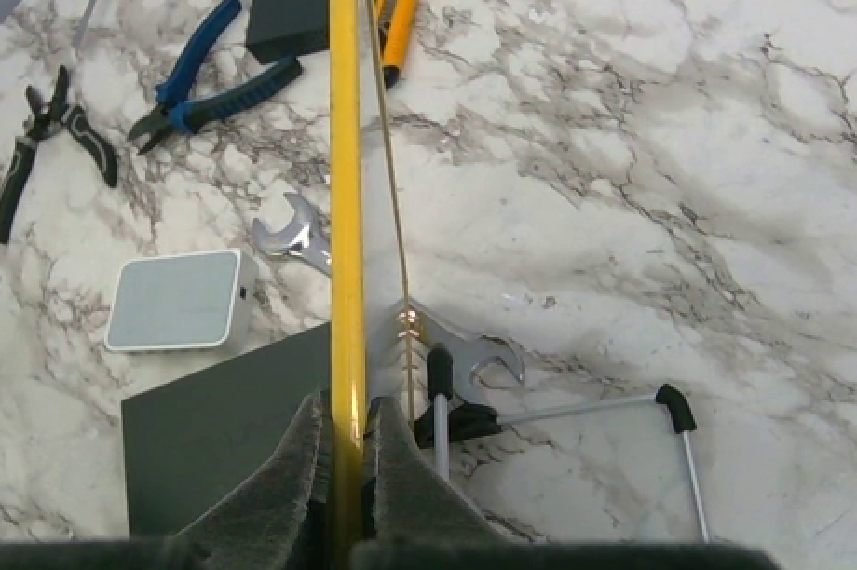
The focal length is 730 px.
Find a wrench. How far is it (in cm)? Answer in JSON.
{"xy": [300, 241], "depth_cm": 49.6}
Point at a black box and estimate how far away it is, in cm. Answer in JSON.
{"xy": [287, 13], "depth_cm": 55.0}
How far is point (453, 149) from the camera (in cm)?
48.4
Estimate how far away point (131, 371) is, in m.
0.52
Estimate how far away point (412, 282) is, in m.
0.46
